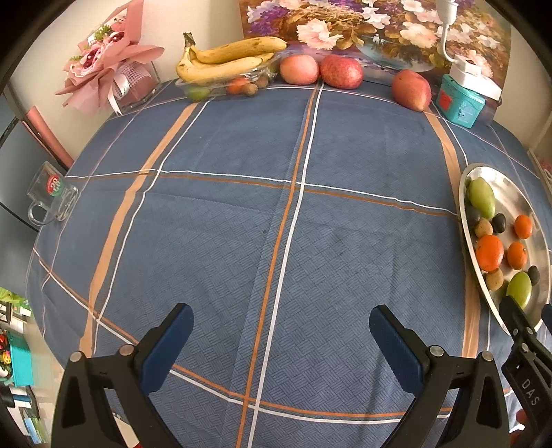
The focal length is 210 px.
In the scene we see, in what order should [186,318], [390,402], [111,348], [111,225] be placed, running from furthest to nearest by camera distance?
[111,225]
[111,348]
[390,402]
[186,318]

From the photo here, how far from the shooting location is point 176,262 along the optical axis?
0.624 ft

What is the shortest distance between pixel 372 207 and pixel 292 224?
3.18 inches

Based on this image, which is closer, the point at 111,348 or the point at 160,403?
the point at 160,403

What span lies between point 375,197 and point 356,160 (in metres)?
0.054

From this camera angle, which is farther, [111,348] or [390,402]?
[111,348]

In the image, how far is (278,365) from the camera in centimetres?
14.6

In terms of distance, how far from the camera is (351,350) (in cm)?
14.5

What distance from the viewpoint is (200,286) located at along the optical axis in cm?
17.9

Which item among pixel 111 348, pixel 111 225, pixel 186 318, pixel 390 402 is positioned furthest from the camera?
pixel 111 225

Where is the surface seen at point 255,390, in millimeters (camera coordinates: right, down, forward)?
(-19, 118, 138)

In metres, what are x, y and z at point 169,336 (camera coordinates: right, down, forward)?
(-0.047, 0.040, 0.075)

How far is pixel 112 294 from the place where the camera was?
0.599 ft

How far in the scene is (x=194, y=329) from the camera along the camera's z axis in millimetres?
163

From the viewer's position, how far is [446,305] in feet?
0.477

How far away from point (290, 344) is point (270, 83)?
0.398 m

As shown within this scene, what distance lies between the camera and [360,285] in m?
0.165

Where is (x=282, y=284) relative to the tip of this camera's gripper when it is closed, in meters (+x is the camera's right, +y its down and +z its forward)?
(0.003, 0.000, 0.042)

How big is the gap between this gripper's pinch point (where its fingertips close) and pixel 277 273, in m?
0.047

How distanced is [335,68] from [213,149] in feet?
0.803

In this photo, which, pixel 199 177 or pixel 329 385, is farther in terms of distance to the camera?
pixel 199 177

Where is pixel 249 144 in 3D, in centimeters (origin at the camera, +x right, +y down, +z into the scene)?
(-3.7, -12.1, 24.2)

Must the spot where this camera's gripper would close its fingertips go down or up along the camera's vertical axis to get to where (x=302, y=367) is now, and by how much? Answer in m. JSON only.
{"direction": "down", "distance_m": 0.062}

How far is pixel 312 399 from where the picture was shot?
0.131 m

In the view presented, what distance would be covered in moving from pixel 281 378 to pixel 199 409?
81 mm

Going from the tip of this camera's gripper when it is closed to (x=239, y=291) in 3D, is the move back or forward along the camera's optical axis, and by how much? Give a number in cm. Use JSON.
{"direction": "forward", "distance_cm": 4.3}

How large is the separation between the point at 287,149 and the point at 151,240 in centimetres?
18.7
